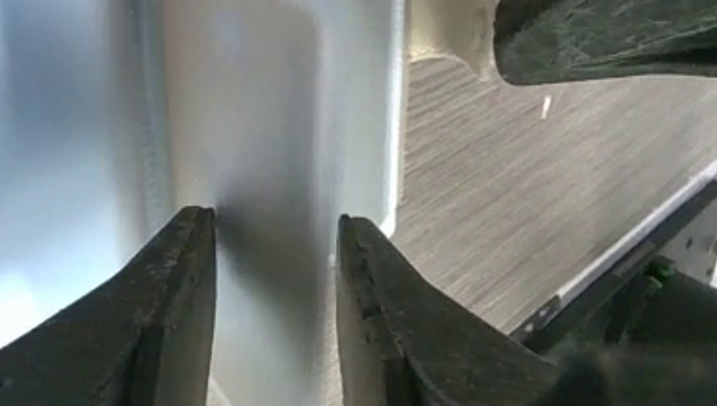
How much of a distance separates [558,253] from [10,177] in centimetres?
24.7

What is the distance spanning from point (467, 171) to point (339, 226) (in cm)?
14.4

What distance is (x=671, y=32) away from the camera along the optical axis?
14.5cm

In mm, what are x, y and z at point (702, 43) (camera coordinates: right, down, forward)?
(59, -28, 148)

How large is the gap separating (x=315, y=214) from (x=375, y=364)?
4.6 centimetres

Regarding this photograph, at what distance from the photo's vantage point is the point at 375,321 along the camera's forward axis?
0.307 feet

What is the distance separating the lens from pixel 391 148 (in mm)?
215

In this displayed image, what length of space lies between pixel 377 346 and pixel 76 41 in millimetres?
91

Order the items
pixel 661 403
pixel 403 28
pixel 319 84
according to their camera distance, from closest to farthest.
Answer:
pixel 661 403 < pixel 319 84 < pixel 403 28

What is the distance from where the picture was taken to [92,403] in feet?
0.197

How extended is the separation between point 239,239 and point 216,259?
1.3 centimetres

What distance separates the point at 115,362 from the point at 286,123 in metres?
0.056

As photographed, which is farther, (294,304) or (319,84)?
(294,304)

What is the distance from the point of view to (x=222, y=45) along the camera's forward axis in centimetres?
13.5

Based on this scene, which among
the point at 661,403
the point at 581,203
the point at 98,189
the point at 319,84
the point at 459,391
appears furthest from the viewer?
the point at 581,203

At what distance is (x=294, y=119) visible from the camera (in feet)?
0.406

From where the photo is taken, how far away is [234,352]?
0.169 meters

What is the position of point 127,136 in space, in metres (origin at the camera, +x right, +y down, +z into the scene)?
(-0.046, -0.013, 0.165)

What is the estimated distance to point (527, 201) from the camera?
309 mm

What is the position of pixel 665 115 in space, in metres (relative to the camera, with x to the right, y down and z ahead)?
(0.134, -0.039, 0.379)

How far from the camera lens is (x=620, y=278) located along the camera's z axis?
0.392 meters

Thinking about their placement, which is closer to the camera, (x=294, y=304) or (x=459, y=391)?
(x=459, y=391)

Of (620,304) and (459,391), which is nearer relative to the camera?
(459,391)
